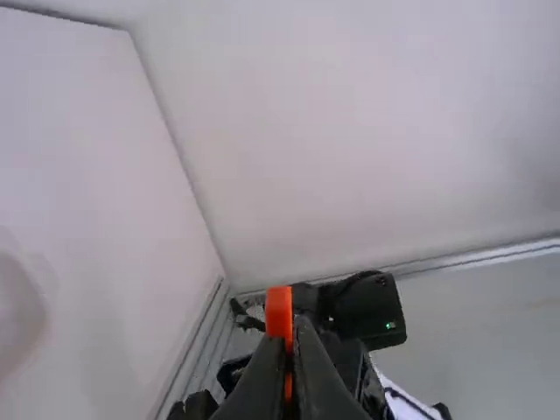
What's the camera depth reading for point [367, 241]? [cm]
97.6 cm
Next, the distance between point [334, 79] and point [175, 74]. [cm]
39.9 cm
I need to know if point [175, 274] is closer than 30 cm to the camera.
nope
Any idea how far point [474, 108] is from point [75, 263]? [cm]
88.2 cm
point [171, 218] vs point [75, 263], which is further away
point [171, 218]
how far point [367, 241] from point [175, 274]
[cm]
52.5 cm
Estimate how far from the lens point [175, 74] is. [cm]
85.6 cm
